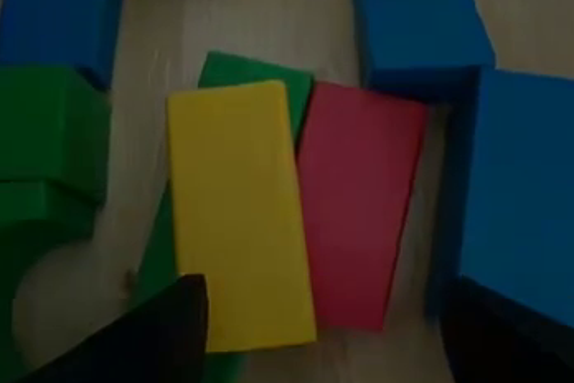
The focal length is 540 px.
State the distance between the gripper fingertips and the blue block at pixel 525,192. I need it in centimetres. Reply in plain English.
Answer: The blue block at pixel 525,192 is 5.0 centimeters away.
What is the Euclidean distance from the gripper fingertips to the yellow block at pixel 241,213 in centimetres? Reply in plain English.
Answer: It's 2.8 centimeters.
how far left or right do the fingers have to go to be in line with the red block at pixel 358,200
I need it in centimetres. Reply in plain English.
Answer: It's 0.9 centimeters right.
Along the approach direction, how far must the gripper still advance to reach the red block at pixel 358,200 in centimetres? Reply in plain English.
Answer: Roughly 3.0 centimeters ahead of the tips.
